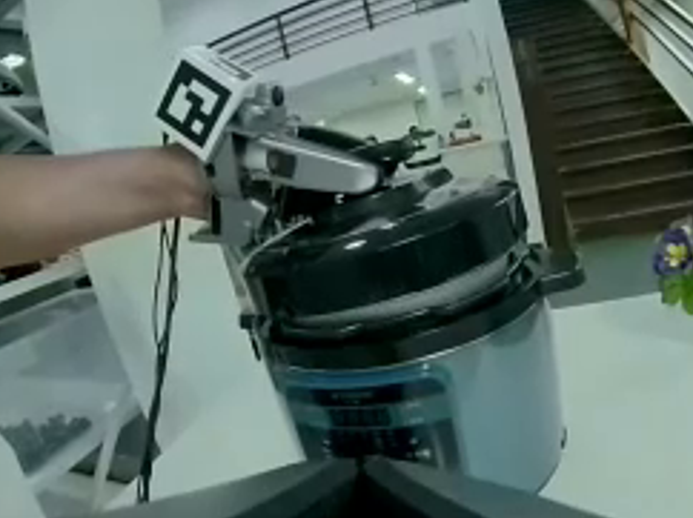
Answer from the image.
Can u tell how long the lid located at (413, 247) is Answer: About 194mm.
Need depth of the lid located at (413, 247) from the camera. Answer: About 255mm.
